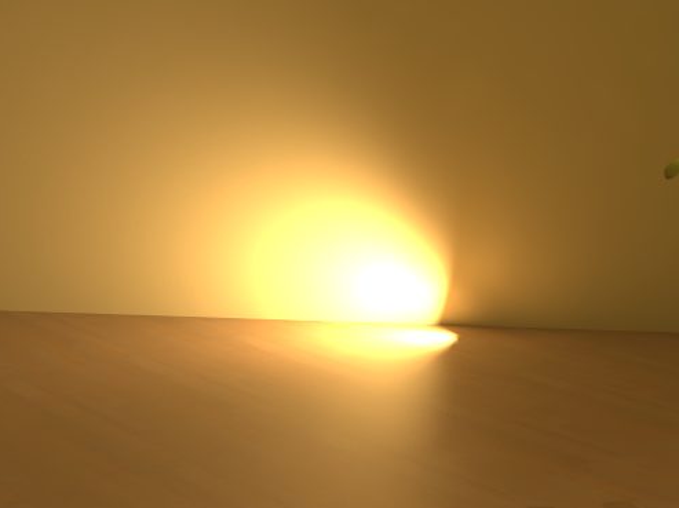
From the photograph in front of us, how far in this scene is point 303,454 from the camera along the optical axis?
2.78 metres

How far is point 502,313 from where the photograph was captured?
396cm

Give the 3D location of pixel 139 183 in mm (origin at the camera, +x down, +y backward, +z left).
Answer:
(-227, -3941, 647)

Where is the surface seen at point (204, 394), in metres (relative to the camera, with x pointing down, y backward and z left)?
(0.37, -3.20, 0.36)

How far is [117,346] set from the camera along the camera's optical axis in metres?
3.64

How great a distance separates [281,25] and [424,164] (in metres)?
0.63

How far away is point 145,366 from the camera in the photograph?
3.44 meters

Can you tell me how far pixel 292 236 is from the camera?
395cm

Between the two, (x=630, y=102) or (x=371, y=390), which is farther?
(x=630, y=102)

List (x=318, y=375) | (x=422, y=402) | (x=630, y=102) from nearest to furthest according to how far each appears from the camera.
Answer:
(x=422, y=402) < (x=318, y=375) < (x=630, y=102)

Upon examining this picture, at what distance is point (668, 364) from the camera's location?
11.7ft

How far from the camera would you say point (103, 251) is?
13.1 ft

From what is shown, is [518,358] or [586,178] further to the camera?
[586,178]

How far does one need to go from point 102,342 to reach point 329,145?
0.94 m

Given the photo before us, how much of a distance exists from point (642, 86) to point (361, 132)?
34.5 inches

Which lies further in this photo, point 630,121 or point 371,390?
point 630,121

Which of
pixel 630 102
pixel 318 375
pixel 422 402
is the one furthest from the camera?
pixel 630 102

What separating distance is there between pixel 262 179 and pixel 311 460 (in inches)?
54.5

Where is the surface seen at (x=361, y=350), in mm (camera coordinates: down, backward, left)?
(289, -3656, -65)

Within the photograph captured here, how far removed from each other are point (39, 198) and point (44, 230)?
106 millimetres

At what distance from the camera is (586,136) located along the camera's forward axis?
3.84 m

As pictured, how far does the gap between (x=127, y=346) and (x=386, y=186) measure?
96 cm

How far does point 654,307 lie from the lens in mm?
3931
